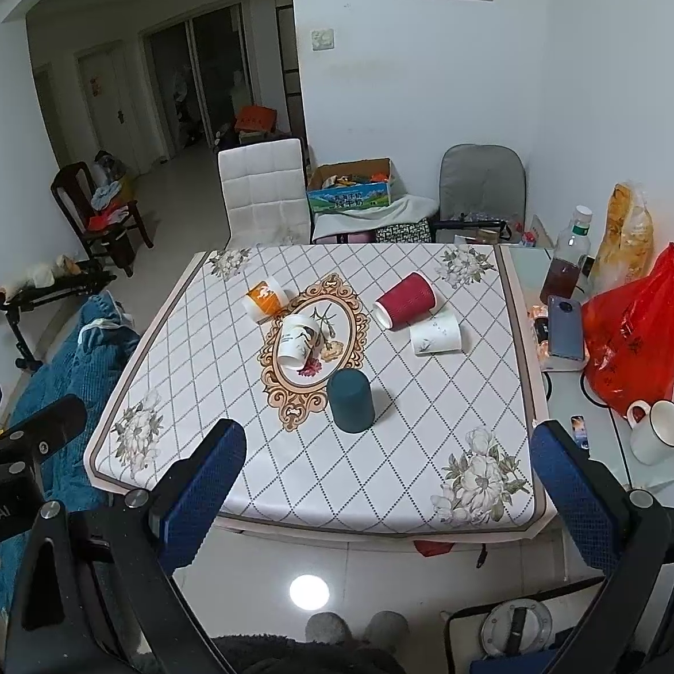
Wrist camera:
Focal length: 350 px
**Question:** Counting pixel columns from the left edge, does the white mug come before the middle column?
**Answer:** no

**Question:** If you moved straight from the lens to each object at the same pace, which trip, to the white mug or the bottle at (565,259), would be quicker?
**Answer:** the white mug

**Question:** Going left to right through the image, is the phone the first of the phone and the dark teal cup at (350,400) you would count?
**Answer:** no

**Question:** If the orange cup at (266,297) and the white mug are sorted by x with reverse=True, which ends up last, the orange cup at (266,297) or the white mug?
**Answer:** the orange cup

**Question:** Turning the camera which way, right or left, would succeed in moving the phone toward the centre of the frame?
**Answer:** right

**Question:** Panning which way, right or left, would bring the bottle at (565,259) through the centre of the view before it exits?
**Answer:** right

